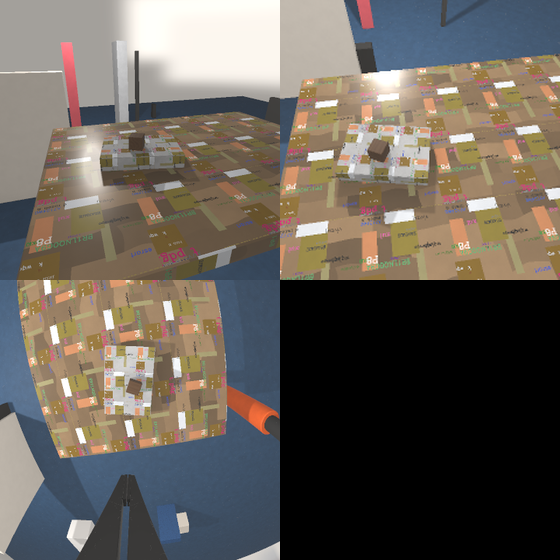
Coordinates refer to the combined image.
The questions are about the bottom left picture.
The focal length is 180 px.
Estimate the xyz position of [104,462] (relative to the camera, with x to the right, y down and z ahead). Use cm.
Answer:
(-33.2, 39.8, 161.5)

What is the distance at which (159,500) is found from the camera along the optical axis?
72.09 inches

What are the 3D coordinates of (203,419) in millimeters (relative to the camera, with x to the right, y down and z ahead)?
(191, -1, 506)

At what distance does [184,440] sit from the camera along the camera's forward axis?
1.747 feet

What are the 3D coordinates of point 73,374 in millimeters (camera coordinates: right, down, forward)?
(-181, -124, 450)

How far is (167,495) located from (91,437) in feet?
5.086

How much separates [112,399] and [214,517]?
235.8cm

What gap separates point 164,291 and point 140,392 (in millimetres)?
275

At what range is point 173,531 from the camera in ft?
4.936

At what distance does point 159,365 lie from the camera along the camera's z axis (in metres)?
0.445

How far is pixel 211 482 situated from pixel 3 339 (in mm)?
2503

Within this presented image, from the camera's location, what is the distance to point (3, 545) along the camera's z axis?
0.836 meters

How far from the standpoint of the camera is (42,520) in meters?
2.061

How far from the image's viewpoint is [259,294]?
3.314ft

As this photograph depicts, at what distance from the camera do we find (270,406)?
141.1cm

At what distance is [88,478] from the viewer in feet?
5.569

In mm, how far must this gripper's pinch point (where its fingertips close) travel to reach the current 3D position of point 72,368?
388

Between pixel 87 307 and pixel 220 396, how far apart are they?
44.1 centimetres

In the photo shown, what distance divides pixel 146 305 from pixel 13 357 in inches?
55.65
